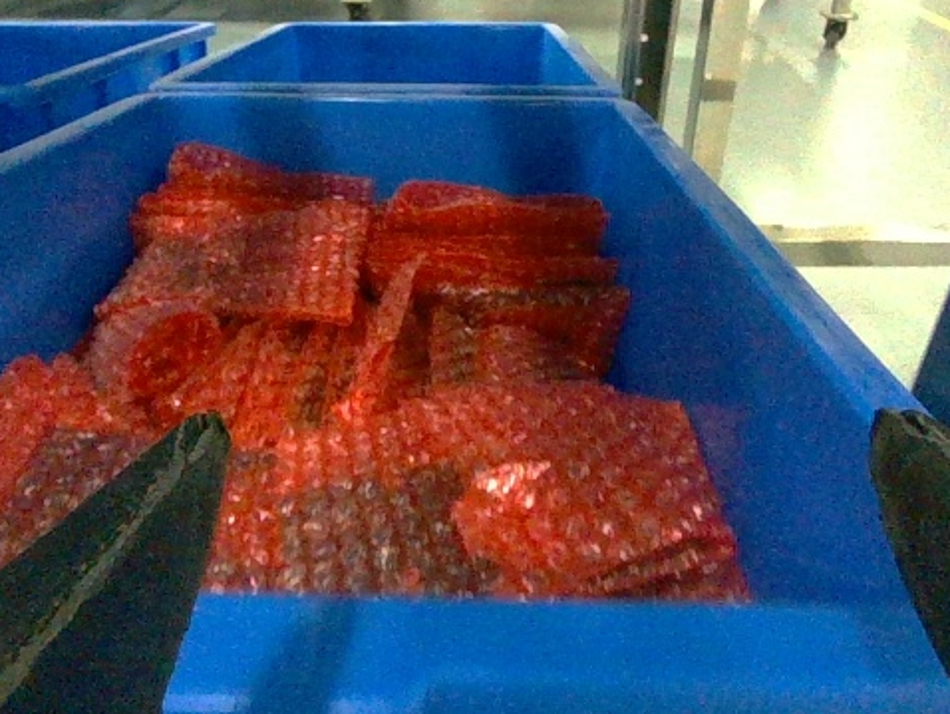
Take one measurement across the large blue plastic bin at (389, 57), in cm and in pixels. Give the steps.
Real size ≈ 34.6 cm
Endpoints: (215, 56), (593, 60)
Apparent size = √((593 − 215)² + (60 − 56)²) = 378 px
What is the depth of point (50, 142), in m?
0.427
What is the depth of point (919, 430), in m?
0.094
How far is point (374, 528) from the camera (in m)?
0.261
